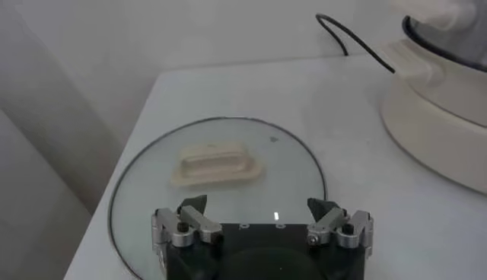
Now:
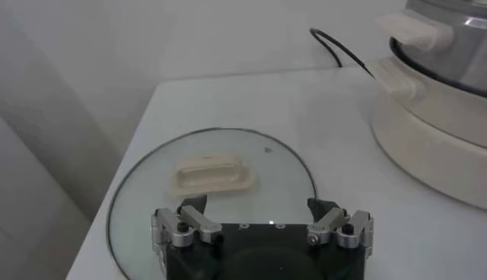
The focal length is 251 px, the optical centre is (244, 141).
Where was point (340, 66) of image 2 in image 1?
[346, 55]
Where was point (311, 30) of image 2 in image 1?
[317, 15]
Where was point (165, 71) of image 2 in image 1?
[166, 60]
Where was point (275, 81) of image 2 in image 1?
[280, 69]
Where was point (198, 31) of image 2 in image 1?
[200, 18]
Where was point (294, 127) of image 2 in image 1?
[301, 116]
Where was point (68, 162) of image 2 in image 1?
[69, 154]
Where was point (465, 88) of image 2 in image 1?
out of view
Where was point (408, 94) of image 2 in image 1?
[423, 79]
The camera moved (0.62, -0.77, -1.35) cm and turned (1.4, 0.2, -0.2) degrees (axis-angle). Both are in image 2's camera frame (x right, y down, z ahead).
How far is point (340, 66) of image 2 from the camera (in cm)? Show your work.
In image 1: (346, 55)
Lens distortion: small
Without the rotation = (346, 55) rotated by (-1.4, -0.2, 0.2) degrees = (344, 62)
Shift in x = 344 - 340 = 4 px, too small to triangulate
Estimated depth ~ 62.7 cm
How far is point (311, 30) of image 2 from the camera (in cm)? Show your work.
In image 1: (317, 15)
Lens distortion: small
Without the rotation = (317, 15) rotated by (-1.4, -0.2, 0.2) degrees = (316, 23)
Shift in y = 23 - 30 = -7 px, too small to triangulate
Estimated depth ~ 53.5 cm
